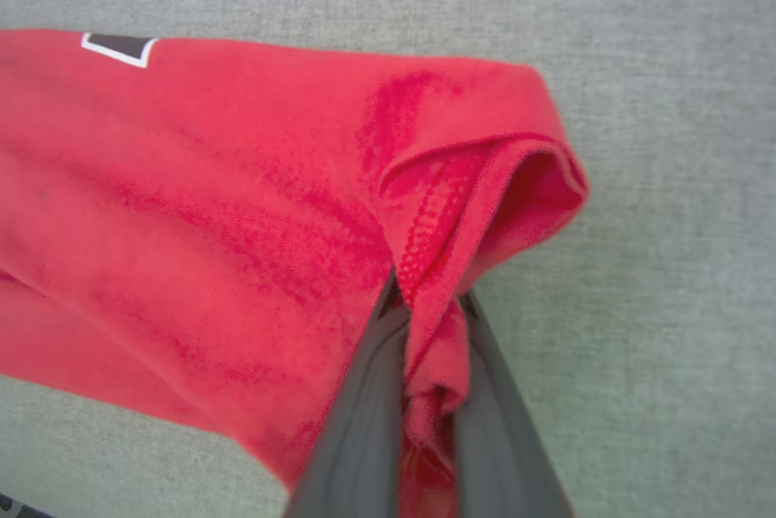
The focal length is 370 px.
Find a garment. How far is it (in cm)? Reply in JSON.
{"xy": [169, 201], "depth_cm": 12.6}
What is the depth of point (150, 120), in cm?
12.6
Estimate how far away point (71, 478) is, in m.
0.14
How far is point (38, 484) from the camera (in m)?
0.15
